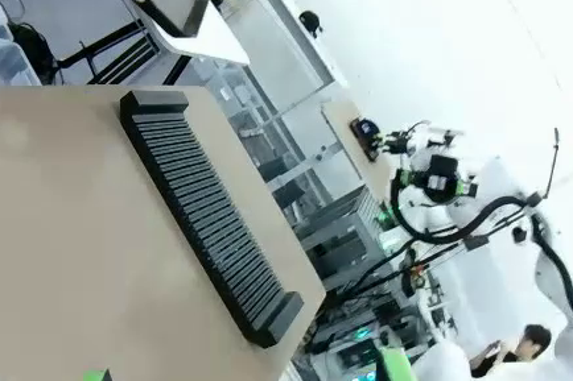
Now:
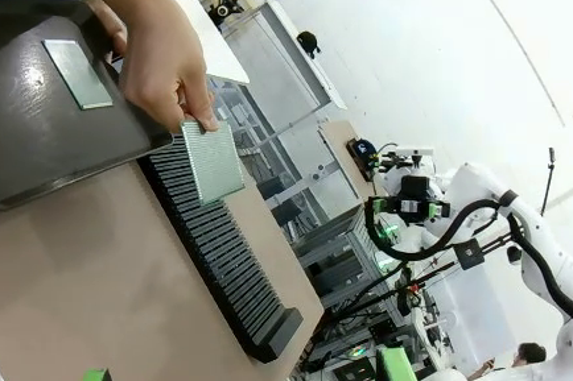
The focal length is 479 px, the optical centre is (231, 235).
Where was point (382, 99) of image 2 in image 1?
[385, 78]
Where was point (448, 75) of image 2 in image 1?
[451, 54]
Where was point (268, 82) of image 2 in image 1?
[270, 62]
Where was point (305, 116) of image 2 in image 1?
[308, 96]
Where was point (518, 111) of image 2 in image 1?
[522, 90]
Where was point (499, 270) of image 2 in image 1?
[504, 251]
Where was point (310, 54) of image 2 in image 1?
[313, 34]
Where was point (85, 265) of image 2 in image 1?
[80, 254]
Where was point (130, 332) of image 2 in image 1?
[126, 321]
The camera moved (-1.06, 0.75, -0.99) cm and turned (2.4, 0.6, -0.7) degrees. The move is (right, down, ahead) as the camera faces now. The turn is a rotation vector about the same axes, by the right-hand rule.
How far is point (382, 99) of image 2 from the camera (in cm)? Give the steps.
Same point in image 1: (385, 78)
Lens distortion: too large to triangulate
Depth by eye: about 390.3 cm
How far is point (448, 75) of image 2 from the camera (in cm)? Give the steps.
Same point in image 1: (451, 54)
Lens distortion: too large to triangulate
Depth by eye: about 362.7 cm
